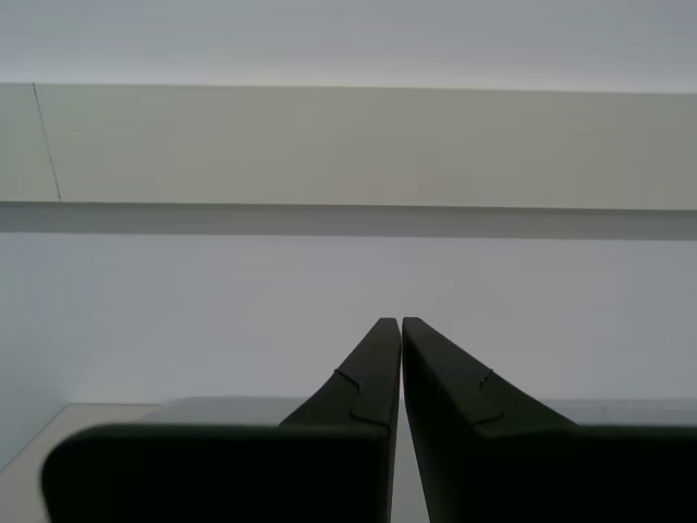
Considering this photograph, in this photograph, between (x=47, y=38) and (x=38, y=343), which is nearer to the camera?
(x=47, y=38)

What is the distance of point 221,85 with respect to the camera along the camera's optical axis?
39.7 cm

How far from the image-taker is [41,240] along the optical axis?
19.73 inches

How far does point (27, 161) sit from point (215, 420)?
358mm

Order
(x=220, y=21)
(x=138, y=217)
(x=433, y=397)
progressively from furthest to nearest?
(x=138, y=217), (x=220, y=21), (x=433, y=397)

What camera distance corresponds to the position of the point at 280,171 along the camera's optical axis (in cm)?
43.1

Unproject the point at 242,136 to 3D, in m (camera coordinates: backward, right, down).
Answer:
(-0.418, -0.113, -0.126)

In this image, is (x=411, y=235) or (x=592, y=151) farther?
(x=411, y=235)

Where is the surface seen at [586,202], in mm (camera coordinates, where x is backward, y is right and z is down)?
(-449, 242, -67)

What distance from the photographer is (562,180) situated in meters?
0.439

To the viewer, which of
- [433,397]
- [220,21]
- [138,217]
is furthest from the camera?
[138,217]

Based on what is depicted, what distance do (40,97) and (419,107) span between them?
36.3 cm

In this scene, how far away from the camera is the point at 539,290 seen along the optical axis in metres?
0.529

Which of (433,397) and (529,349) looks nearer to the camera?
(433,397)

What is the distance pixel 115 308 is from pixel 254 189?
0.843 feet

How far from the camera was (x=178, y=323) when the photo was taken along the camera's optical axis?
0.540 m

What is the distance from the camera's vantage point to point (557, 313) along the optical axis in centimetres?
54.0

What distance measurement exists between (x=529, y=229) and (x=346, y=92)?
0.265m

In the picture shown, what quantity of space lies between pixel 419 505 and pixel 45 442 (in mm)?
454

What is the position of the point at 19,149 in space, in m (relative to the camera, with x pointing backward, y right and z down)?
(-0.420, -0.336, -0.115)

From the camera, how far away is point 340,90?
40.4 centimetres

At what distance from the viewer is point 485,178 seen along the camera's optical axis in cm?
43.7

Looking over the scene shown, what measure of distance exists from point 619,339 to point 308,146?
46.3cm
